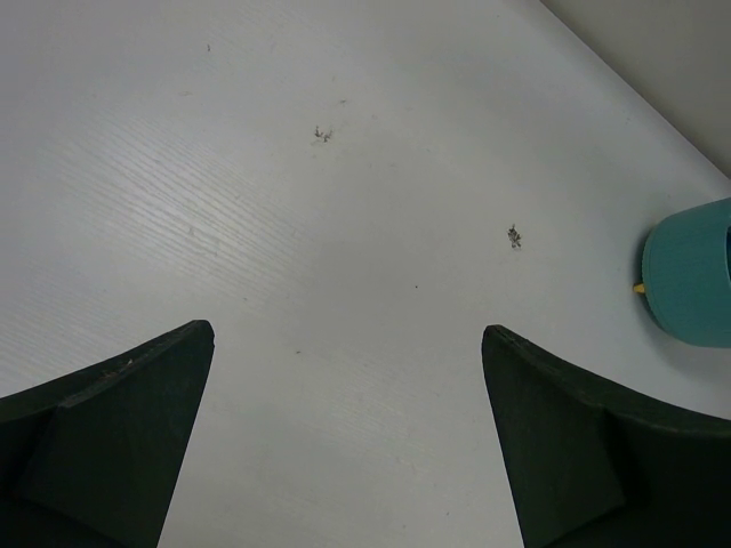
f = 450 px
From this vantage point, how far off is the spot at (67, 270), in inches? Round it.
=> 11 in
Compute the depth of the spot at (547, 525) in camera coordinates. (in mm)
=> 97 mm
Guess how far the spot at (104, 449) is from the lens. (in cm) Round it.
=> 9 cm
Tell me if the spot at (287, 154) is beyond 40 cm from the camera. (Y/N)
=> N
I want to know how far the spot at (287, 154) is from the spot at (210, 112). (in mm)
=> 61 mm
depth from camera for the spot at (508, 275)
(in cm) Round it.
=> 41 cm
